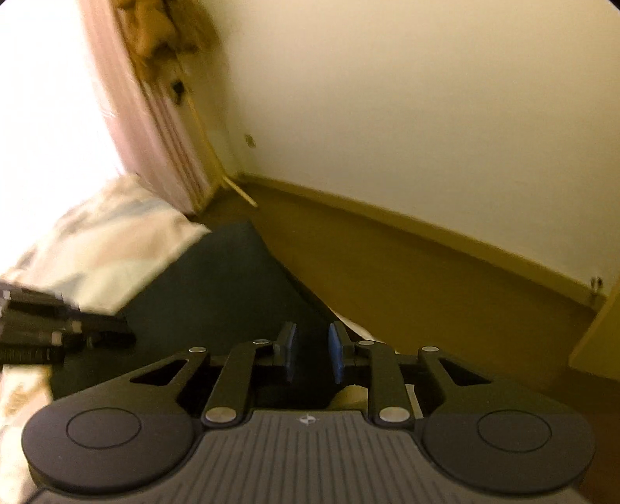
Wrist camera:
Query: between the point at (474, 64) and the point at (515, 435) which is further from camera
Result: the point at (474, 64)
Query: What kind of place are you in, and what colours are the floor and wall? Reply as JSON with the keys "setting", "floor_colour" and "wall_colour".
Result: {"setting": "indoor room", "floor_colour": "brown", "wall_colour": "off-white"}
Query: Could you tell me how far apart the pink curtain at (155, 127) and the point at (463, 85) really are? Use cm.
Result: roughly 152.8 cm
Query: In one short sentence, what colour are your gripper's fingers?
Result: My gripper's fingers are black.
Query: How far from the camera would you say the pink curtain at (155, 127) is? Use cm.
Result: roughly 139.8 cm
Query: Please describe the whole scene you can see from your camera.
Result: A black, cloth-like item lies on a pale, patterned surface that looks like a bed, with my dark gripper in the foreground and another dark mechanical part at the left edge. Behind are a pinkish curtain beside a bright area, a thin yellowish stand with something brown hanging at its top, and a plain pale wall above a brown floor.
